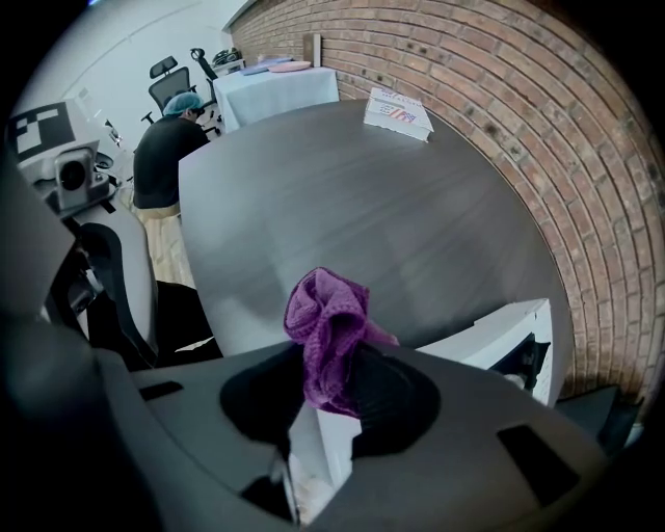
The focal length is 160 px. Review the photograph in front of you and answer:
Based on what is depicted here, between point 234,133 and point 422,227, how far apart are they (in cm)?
46.2

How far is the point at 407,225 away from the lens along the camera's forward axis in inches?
8.59

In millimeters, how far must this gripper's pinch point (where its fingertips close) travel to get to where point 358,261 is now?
115

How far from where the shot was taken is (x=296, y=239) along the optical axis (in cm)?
20.3

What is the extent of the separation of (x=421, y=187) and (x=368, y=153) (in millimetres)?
121

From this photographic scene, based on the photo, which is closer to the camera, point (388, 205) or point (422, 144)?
point (388, 205)

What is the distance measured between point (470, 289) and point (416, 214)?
14.6 cm

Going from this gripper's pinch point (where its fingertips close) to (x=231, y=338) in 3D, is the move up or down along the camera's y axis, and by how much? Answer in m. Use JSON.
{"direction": "down", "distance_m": 0.039}

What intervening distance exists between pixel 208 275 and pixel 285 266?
0.11m

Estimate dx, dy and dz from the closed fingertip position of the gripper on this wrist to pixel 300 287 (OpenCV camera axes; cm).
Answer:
(-1.6, -3.3, 1.4)

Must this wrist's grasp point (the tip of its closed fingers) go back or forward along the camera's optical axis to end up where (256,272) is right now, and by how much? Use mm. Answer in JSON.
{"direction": "forward", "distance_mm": 81}

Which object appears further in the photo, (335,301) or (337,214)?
(337,214)

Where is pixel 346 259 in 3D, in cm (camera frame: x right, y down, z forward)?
(2.1, -0.3, 19.8)

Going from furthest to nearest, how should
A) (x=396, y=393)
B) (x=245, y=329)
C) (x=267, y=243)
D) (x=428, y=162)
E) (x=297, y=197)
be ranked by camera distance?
1. (x=428, y=162)
2. (x=297, y=197)
3. (x=267, y=243)
4. (x=245, y=329)
5. (x=396, y=393)

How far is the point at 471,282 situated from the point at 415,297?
0.11 metres

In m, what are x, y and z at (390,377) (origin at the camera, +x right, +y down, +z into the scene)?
(0.028, 0.054, 0.060)

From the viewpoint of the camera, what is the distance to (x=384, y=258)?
201mm

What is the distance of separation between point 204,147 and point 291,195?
31.4 centimetres

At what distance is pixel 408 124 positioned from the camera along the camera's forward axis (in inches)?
10.85

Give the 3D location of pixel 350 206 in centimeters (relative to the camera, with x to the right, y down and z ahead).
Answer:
(3.0, -8.2, 22.4)

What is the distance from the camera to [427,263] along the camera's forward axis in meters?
0.20

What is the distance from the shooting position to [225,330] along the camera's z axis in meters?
0.16

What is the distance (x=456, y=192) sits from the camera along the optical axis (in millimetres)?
252

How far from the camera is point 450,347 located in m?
0.12

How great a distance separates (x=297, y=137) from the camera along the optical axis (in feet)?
0.90

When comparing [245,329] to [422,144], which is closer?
[245,329]

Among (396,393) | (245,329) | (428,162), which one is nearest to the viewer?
(396,393)
